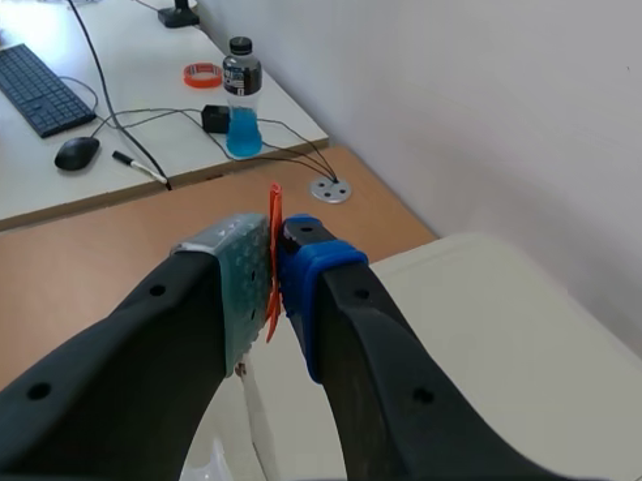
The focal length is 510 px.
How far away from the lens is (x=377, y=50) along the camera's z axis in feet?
2.863

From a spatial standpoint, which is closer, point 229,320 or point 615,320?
point 229,320

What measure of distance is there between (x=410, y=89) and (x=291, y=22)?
0.404m

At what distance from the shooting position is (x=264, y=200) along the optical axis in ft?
3.029

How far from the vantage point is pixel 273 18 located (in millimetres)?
1163

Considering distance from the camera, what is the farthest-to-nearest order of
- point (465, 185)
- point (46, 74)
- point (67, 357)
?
point (46, 74) → point (465, 185) → point (67, 357)

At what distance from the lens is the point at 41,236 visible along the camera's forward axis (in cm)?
81.6

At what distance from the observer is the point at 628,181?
0.566 m

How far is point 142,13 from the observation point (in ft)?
4.764

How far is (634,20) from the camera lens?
0.500 m

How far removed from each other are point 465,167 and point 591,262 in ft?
0.767

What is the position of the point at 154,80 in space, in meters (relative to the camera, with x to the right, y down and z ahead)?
(-0.391, -0.377, 1.184)

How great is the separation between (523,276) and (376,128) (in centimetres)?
49.9

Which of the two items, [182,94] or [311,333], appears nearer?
[311,333]

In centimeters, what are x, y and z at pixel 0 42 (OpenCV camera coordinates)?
(-81.0, -50.1, 126.0)

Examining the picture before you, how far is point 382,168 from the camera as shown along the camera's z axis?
98.2 cm

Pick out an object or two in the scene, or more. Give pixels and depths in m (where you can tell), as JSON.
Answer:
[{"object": "bottle", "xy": [242, 94], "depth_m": 0.915}, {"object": "orange handle", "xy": [275, 205]}, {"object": "keyboard", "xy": [37, 86], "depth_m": 1.104}]

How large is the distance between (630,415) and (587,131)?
0.321 m
